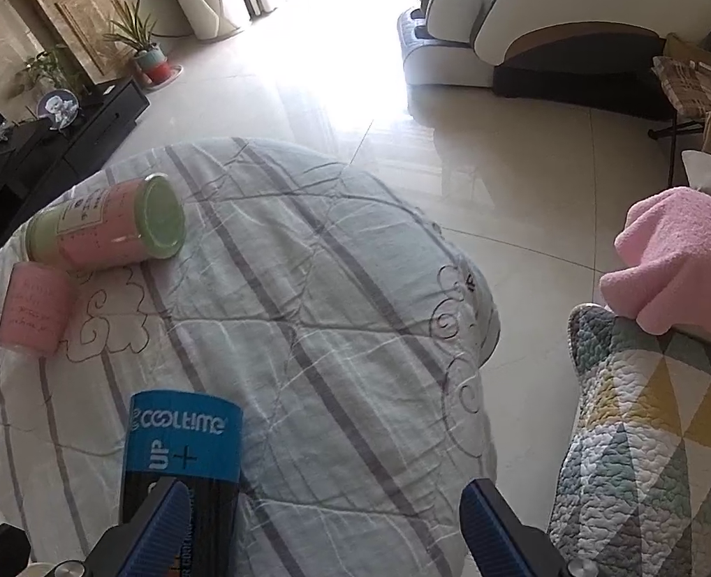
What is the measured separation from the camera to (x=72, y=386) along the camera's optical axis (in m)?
0.272

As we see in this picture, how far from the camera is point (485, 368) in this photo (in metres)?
0.964

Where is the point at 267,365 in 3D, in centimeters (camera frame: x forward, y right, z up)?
(25.6, -5.4, -4.6)

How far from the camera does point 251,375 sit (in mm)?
253

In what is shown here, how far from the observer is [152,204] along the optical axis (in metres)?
0.287

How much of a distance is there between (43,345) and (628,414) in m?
0.698

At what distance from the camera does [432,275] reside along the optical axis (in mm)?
277

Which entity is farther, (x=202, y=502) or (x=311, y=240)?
(x=311, y=240)

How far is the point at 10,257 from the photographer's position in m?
0.373

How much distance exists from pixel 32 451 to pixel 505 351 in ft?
3.117

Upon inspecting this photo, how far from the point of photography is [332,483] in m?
0.213

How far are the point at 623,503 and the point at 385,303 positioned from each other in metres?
0.476

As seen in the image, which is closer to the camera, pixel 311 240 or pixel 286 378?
pixel 286 378

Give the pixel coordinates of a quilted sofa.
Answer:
[701, 476]

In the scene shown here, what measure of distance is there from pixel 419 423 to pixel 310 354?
0.250 ft

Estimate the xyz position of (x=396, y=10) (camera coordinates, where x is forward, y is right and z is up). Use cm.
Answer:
(204.3, 25.3, 158.1)

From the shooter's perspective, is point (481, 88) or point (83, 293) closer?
point (83, 293)

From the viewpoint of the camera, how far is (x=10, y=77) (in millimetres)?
1340
